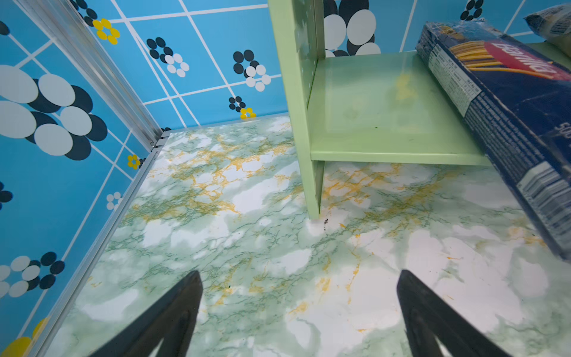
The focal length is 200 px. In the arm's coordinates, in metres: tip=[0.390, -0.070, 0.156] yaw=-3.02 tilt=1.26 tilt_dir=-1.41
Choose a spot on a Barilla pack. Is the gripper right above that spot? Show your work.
Barilla pack: pixel (508, 89)
Where the gripper would land: (312, 333)
Error right in the image ≈ 0.155 m
Error up in the image ≈ 0.102 m
Image right, in the arm's axes = (cos(yaw), sin(yaw)) = (cos(-3.02), sin(-3.02)) = (-0.993, -0.121)
Image up, in the arm's axes = (-sin(yaw), cos(yaw)) = (0.121, -0.993)
Move = error right × image right + error up × image up = 0.155 × (-0.993, -0.121) + 0.102 × (0.121, -0.993) = (-0.142, -0.120) m
Goal = tip + move = (0.390, -0.070) + (-0.142, -0.120) = (0.248, -0.190) m
Length of the move = √((-0.142)² + (-0.120)²) = 0.186 m
Lined up (within 0.02 m)? 0.186 ≥ 0.02, so no
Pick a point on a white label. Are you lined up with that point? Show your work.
White label: pixel (461, 88)
Where the gripper would land: (312, 333)
Error right in the image ≈ 0.149 m
Error up in the image ≈ 0.138 m
Image right, in the arm's axes = (cos(yaw), sin(yaw)) = (cos(-3.02), sin(-3.02)) = (-0.993, -0.121)
Image up, in the arm's axes = (-sin(yaw), cos(yaw)) = (0.121, -0.993)
Move = error right × image right + error up × image up = 0.149 × (-0.993, -0.121) + 0.138 × (0.121, -0.993) = (-0.131, -0.155) m
Goal = tip + move = (0.390, -0.070) + (-0.131, -0.155) = (0.259, -0.225) m
Length of the move = √((-0.131)² + (-0.155)²) = 0.203 m
Lined up (within 0.02 m)? 0.203 ≥ 0.02, so no
